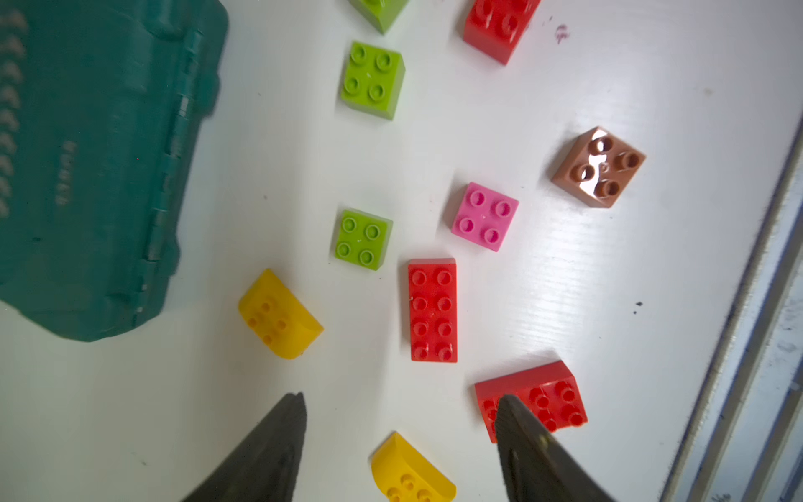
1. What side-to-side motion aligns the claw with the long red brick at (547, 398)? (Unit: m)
0.092 m right
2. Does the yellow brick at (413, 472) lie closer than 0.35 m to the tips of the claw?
yes
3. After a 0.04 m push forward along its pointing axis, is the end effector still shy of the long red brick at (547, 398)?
yes
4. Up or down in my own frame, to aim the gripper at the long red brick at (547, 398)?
down
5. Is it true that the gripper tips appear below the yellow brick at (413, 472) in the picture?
no
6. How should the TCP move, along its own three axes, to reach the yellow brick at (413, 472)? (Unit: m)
0.009 m right, 0.139 m down, 0.052 m forward
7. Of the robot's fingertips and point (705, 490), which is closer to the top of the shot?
the robot's fingertips
